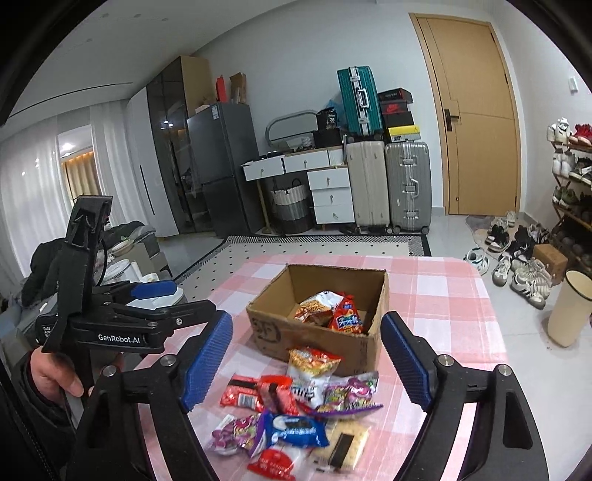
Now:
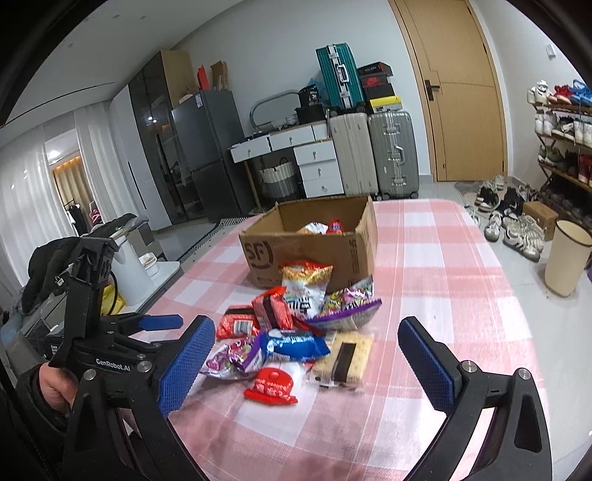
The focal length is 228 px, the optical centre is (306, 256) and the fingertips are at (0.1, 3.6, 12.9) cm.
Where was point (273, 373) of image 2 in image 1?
[276, 454]
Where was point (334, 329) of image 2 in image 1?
[335, 419]
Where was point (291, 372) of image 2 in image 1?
[292, 456]
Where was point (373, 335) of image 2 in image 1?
[371, 426]
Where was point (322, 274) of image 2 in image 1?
[330, 367]
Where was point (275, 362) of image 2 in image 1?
[278, 445]
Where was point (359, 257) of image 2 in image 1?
[368, 354]
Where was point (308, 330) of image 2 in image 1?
[310, 415]
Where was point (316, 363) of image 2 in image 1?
[316, 449]
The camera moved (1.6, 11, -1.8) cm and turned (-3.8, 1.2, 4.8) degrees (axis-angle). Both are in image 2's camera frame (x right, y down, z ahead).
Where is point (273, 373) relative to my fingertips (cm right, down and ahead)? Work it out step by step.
Match in image 1: (276, 454)
Lens distortion: too large to triangulate
Depth ≈ 24.7 cm
Right of the camera ≈ -4.0 cm
Down from the camera ≈ 14.1 cm
From the fingertips = (right, down, depth) - fingertips = (-4.0, 14.1, 24.7) - (0.1, 3.6, 12.9) = (-4.1, 10.5, 11.8) cm
Between the fingers? no
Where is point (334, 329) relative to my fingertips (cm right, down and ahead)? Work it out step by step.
Match in image 1: (335, 419)
Lens distortion: too large to triangulate
Depth ≈ 29.2 cm
Right of the camera ≈ 3.7 cm
Down from the camera ≈ 9.8 cm
From the fingertips = (right, down, depth) - fingertips = (3.7, 9.8, 29.2) - (0.1, 3.6, 12.9) = (3.6, 6.2, 16.3) cm
Between the fingers? no
